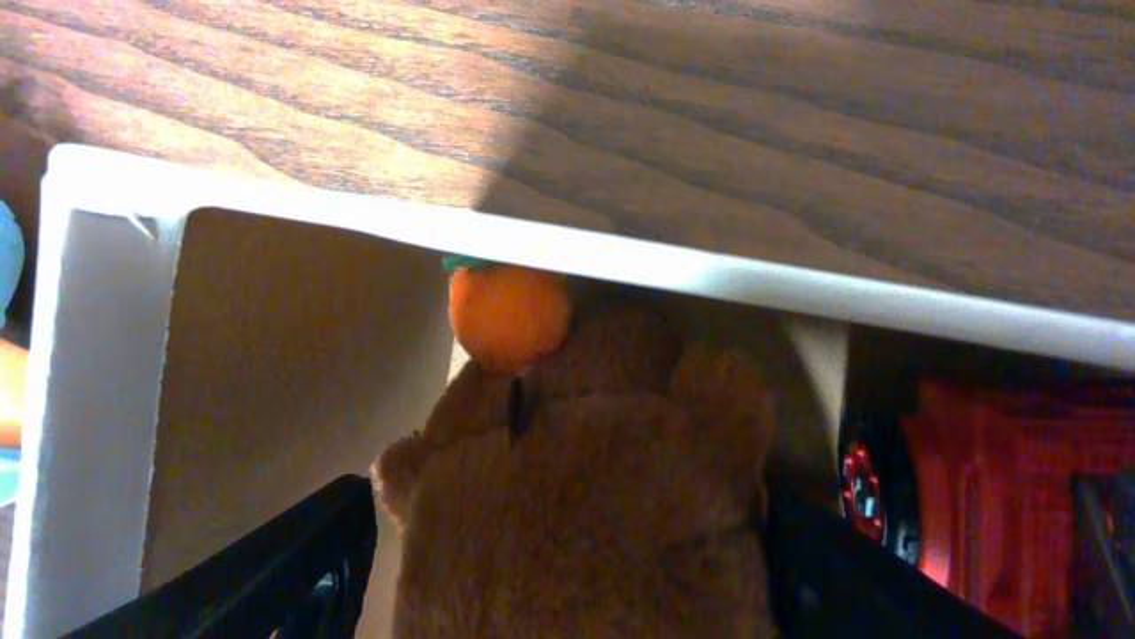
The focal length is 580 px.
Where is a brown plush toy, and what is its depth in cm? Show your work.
Position in the image: (586, 480)
Edges: (376, 473), (761, 473)
Size in the image = 761 - 376 = 385 px
Actual size ≈ 5.8 cm
Depth = focal length × actual size / size in the image = 580 × 5.8 / 385 = 8.7 cm
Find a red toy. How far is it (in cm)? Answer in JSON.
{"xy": [994, 497], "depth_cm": 9.1}
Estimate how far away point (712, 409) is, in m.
0.088
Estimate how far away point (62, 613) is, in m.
0.058
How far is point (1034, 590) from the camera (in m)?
0.088
